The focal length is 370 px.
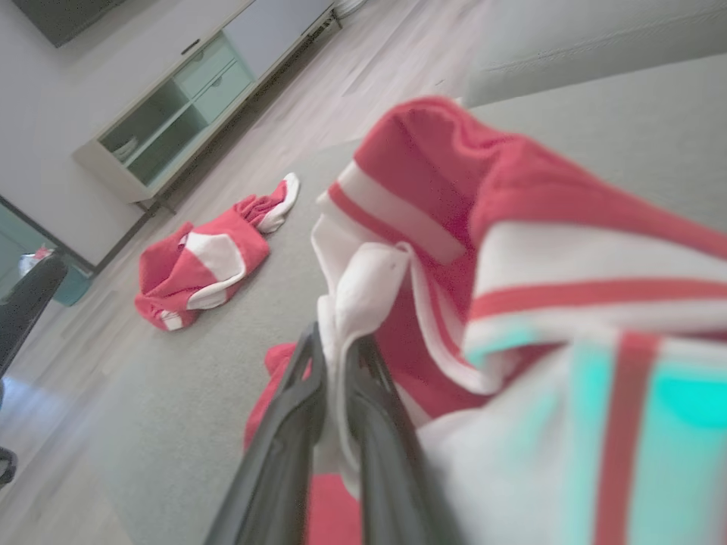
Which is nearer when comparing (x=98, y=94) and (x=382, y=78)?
(x=382, y=78)

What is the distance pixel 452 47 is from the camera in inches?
61.02

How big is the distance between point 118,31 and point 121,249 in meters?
1.228

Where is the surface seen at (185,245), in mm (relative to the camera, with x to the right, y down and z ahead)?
(-179, -27, 364)

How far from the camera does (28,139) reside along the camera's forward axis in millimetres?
1755

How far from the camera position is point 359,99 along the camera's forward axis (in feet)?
5.513

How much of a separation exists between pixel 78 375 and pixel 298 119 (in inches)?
62.48

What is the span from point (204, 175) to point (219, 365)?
216.6 centimetres

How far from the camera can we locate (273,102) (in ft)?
8.134

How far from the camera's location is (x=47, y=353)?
5.981ft

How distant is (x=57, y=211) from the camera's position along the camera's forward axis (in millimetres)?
1878

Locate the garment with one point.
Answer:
[528,250]

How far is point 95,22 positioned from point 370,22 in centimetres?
161.6

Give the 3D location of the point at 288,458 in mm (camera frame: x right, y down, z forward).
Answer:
(-13, 33, 62)

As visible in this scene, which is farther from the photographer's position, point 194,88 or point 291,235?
point 194,88

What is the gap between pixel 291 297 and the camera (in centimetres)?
30.7

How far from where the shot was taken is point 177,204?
2109 mm

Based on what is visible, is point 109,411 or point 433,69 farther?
point 433,69
